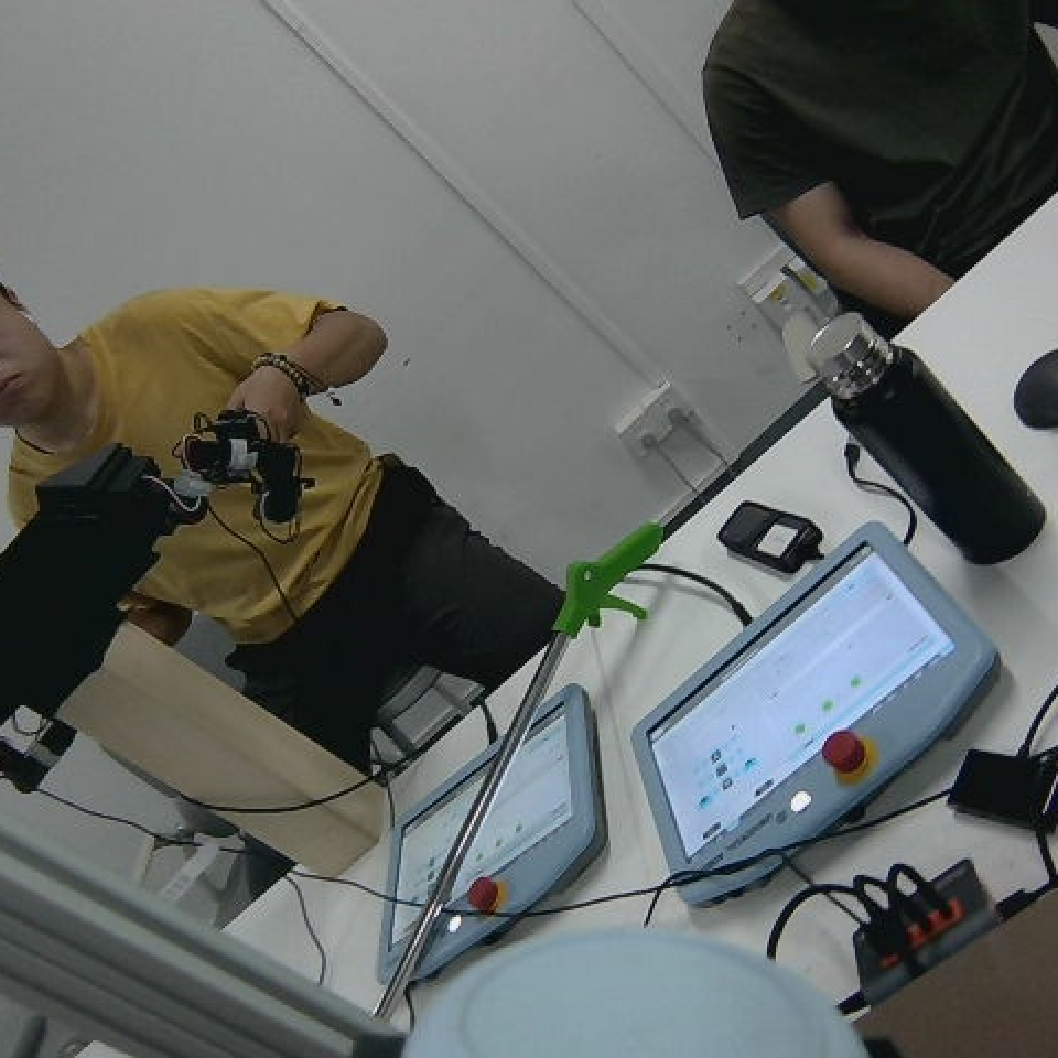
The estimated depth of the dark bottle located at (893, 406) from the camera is 797 mm.
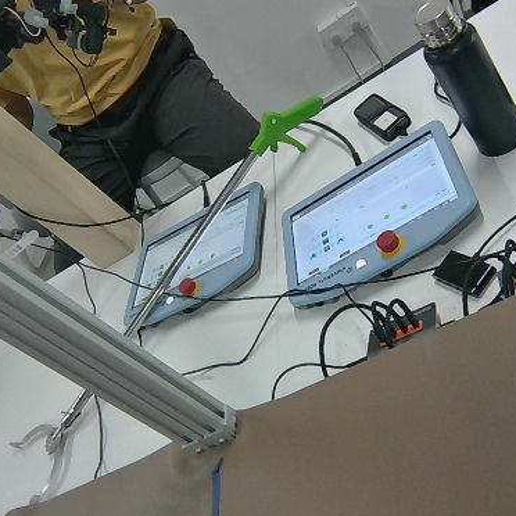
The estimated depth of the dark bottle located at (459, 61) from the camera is 783 mm.
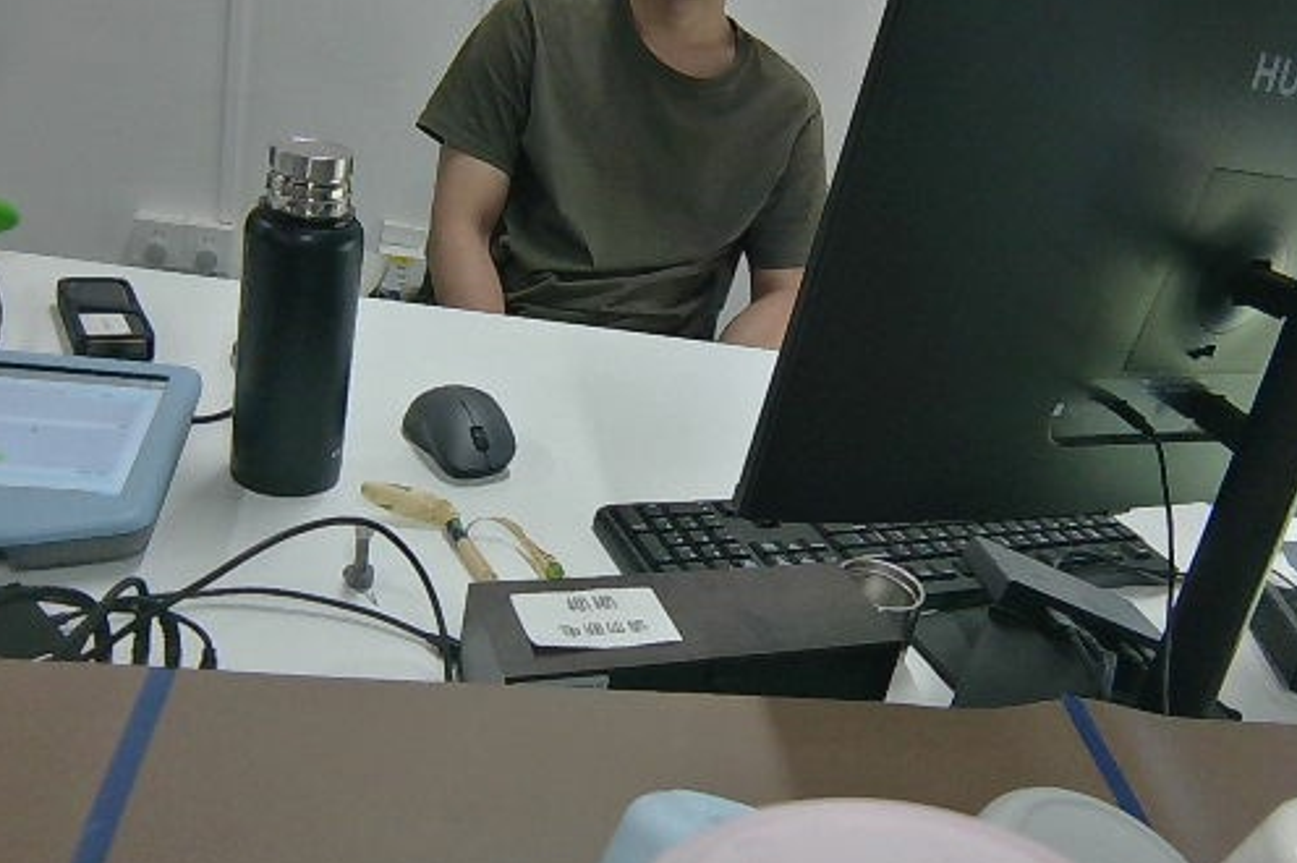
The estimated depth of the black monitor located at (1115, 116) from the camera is 578 mm.
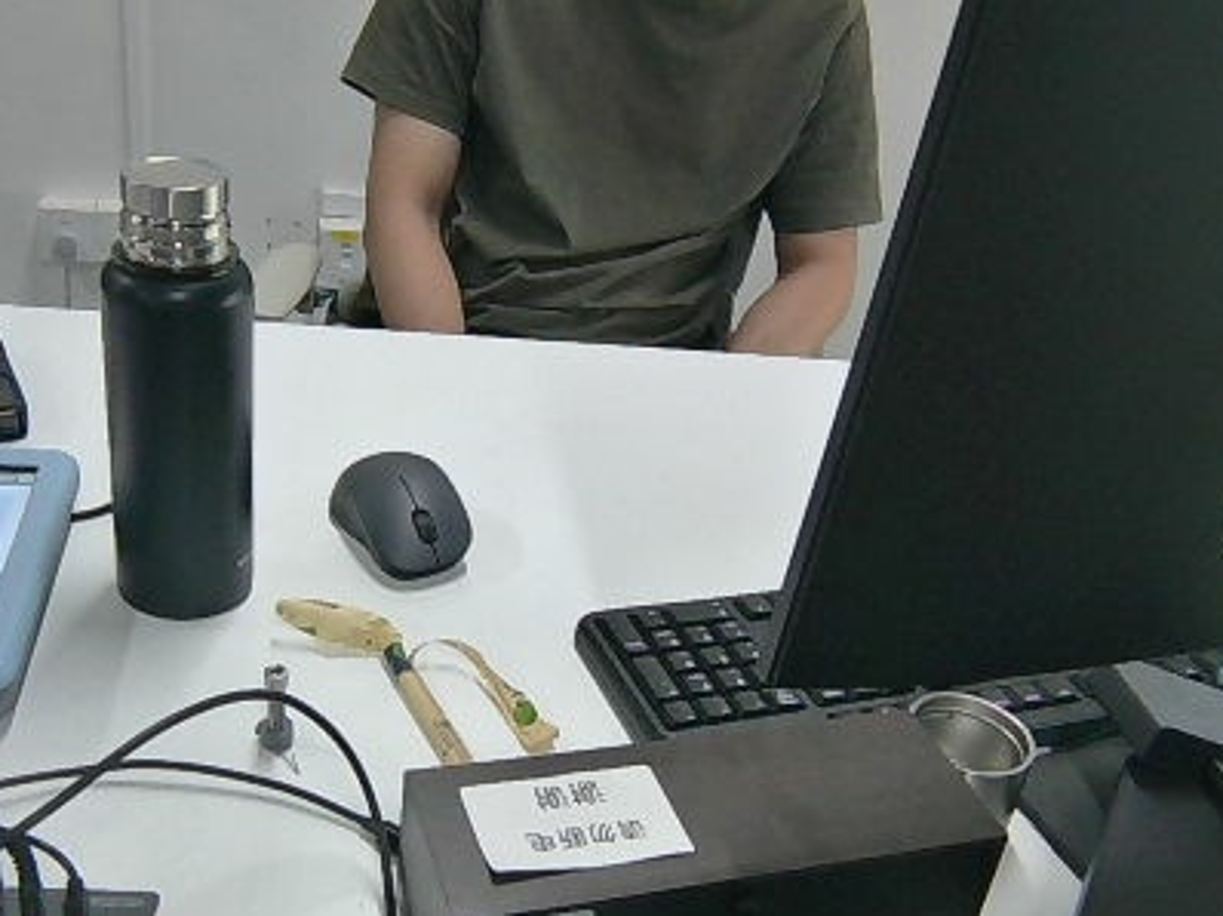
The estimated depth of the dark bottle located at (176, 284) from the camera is 648 mm.
